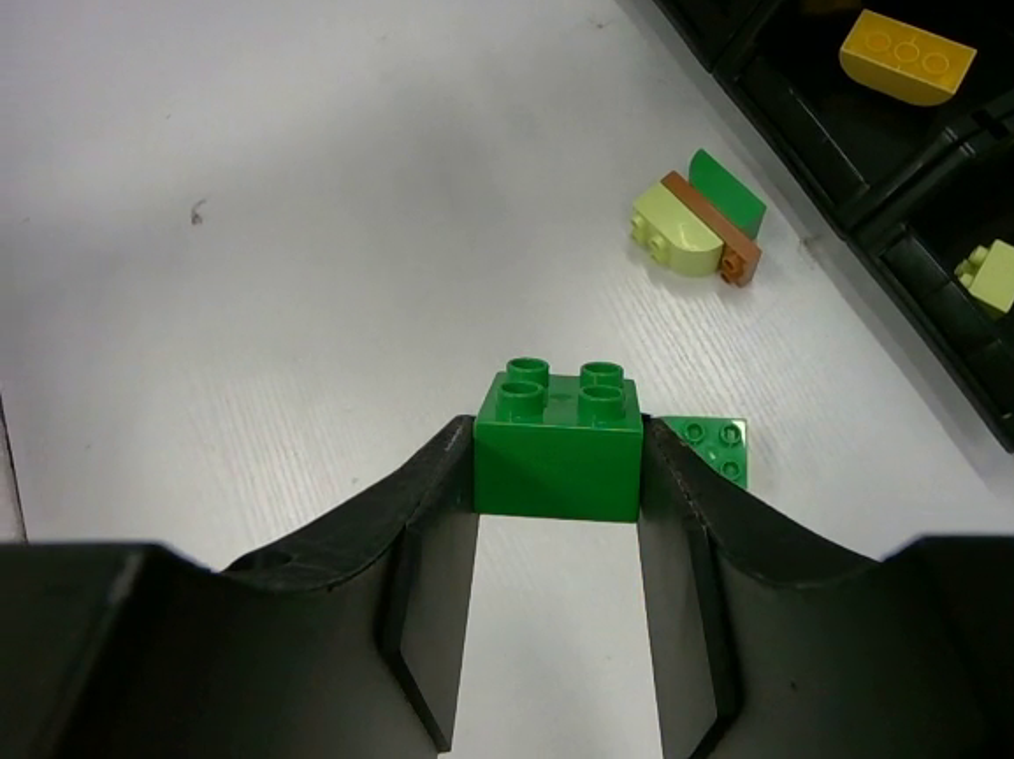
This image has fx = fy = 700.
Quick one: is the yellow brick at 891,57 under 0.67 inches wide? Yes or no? No.
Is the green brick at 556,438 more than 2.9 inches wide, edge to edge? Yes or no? No.
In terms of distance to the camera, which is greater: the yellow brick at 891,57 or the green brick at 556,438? The yellow brick.
